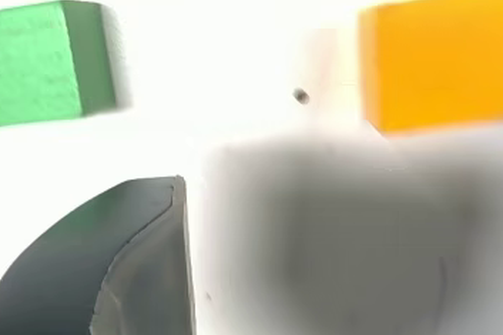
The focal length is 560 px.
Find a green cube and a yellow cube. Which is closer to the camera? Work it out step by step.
Green cube: pixel (36, 59), depth: about 18.9 cm
Yellow cube: pixel (438, 54), depth: about 16.7 cm
Depths: 16.7 < 18.9
Answer: yellow cube
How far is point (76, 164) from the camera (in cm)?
24.3
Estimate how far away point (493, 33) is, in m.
0.163
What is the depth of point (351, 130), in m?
0.218
